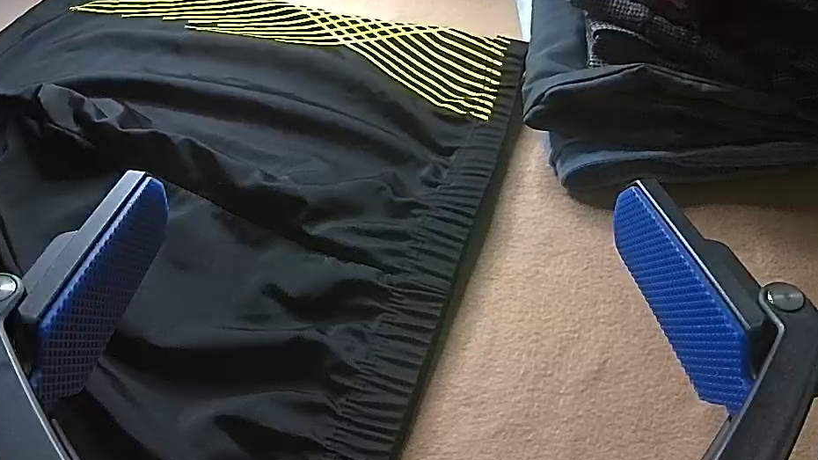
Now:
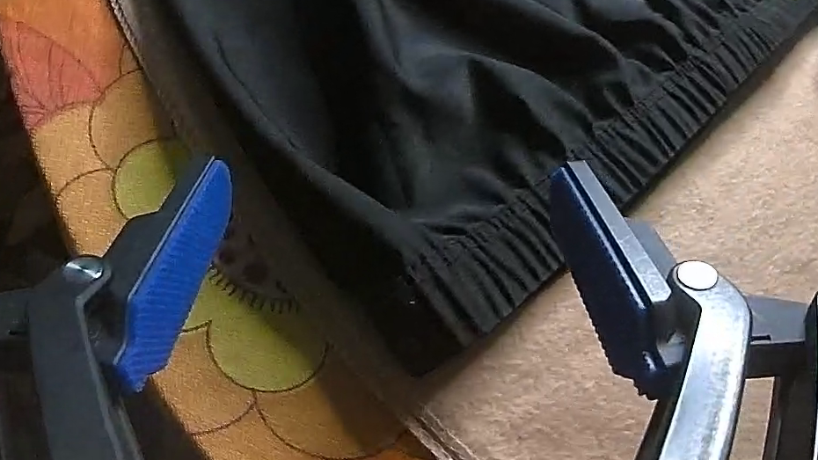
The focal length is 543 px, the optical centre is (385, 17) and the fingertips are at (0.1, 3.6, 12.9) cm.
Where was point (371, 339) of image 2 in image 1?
out of view
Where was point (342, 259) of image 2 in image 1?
out of view
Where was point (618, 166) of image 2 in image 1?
[371, 429]
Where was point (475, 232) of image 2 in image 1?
out of view
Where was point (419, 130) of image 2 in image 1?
out of view
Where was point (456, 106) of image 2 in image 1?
[228, 457]
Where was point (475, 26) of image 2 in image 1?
[211, 374]
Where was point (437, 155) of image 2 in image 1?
out of view
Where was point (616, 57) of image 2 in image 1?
[325, 342]
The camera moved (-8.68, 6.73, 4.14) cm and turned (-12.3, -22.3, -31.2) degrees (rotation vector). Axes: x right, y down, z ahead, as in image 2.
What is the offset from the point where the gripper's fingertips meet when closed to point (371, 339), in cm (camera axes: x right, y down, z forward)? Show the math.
In image 1: out of view, so can't triangulate
Depth by eye ≈ 12.7 cm
Right of the camera ≈ -0.4 cm
Down from the camera ≈ 8.6 cm
Offset = (right, down, depth) - fingertips = (-0.4, 8.6, 12.7) - (0.1, 3.6, 12.9) = (-0.5, 5.0, -0.2) cm
Between the fingers? no
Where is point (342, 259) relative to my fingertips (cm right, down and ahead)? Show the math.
In image 1: out of view, so can't triangulate
Depth by eye ≈ 13.3 cm
Right of the camera ≈ -1.1 cm
Down from the camera ≈ 6.4 cm
Offset = (right, down, depth) - fingertips = (-1.1, 6.4, 13.3) - (0.1, 3.6, 12.9) = (-1.2, 2.8, 0.4) cm
Between the fingers? no
